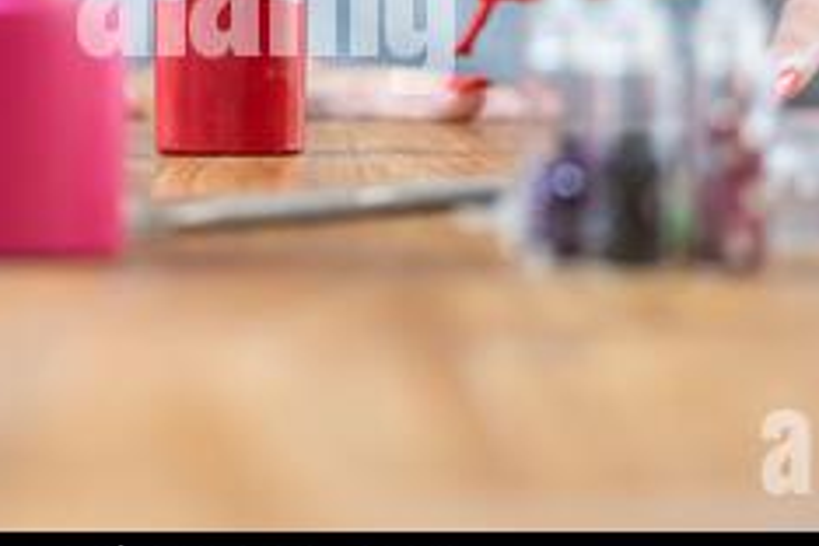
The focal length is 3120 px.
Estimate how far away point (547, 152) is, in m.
0.436
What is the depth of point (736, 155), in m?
0.428
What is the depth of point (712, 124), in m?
0.431
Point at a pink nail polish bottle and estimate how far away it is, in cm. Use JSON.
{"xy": [1, 36], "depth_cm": 40.9}
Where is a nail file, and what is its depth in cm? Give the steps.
Position in the image: (316, 204)
Edges: (138, 222), (502, 190)
Apparent size = sqrt((502 - 138)^2 + (222 - 190)^2) = 365 px
Real size: about 5.8 cm
Distance from the camera = focal length * real size / apparent size = 3120 * 5.8 / 365 = 49.6 cm
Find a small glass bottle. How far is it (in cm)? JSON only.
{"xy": [729, 117], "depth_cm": 43.2}
